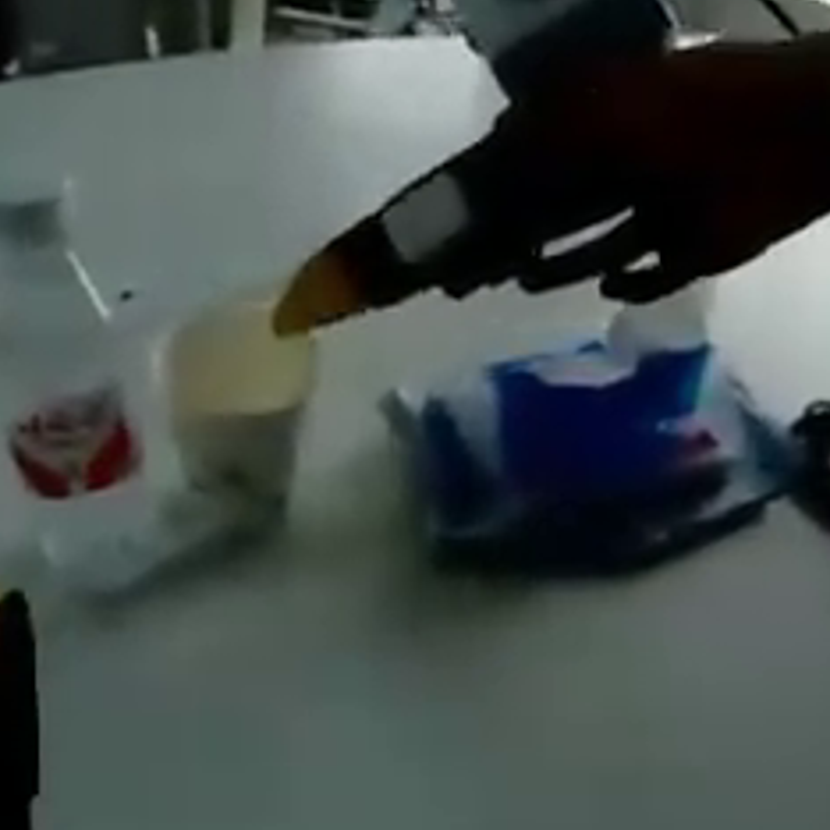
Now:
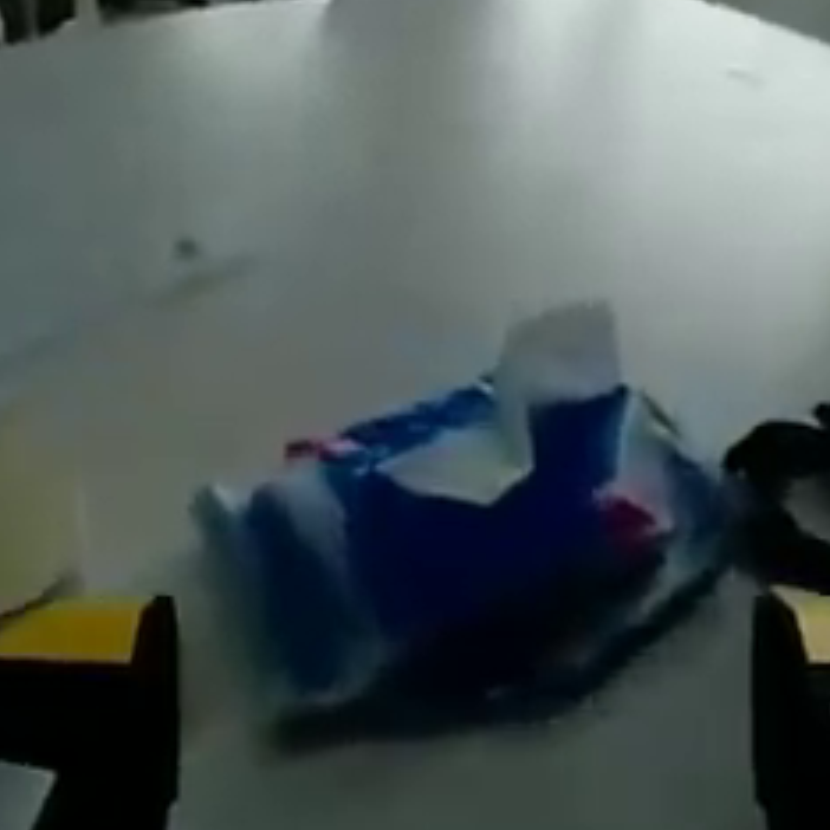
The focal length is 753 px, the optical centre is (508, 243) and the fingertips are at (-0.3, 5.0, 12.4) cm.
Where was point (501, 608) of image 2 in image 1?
[605, 489]
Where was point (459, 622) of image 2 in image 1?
[571, 495]
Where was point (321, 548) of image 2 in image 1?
[476, 438]
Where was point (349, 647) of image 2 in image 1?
[490, 501]
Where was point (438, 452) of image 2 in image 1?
[568, 365]
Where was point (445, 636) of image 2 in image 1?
[560, 502]
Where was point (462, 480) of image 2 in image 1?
[585, 376]
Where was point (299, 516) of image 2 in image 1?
[461, 419]
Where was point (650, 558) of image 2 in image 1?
[719, 476]
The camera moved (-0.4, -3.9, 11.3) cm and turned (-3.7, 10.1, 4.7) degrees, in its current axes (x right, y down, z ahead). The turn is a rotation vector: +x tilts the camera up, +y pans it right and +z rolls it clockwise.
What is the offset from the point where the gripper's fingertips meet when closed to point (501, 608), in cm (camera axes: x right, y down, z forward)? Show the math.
In image 1: (605, 489)
Lens distortion: too large to triangulate
Depth by eye: about 25.7 cm
Right of the camera: about -0.2 cm
Down from the camera: about 13.6 cm
From the fingertips = (right, down, depth) - fingertips = (-0.2, 13.6, 25.7) - (-0.3, 5.0, 12.4) = (0.1, 8.6, 13.3) cm
Would closing now pinch that exact spot? no
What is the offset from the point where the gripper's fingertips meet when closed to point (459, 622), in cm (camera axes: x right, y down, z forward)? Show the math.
In image 1: (571, 495)
Lens distortion: too large to triangulate
Depth by eye: about 25.1 cm
Right of the camera: about -1.8 cm
Down from the camera: about 13.9 cm
From the fingertips = (right, down, depth) - fingertips = (-1.8, 13.9, 25.1) - (-0.3, 5.0, 12.4) = (-1.5, 8.9, 12.7) cm
Would closing now pinch that exact spot? no
